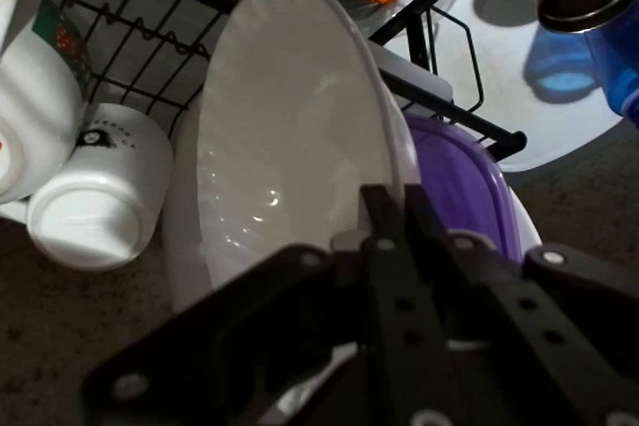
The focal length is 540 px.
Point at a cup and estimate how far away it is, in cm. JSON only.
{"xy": [95, 206], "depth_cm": 33.9}
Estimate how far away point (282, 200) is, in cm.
24.2
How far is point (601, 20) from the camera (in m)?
0.499
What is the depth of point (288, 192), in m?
0.238
